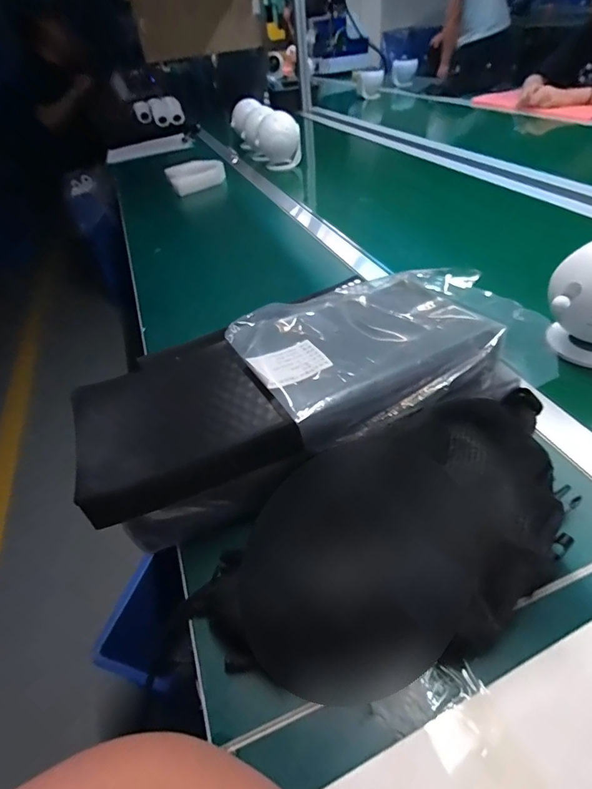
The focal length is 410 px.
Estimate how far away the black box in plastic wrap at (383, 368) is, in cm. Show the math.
Endpoints: (75, 499), (531, 311)
Real span ≈ 47.7 cm
Span in pixels = √((531 - 75)² + (499 - 311)²) = 493 px
Distance from the camera = focal length · real span / span in pixels = 410 · 47.7 / 493 = 39.7 cm
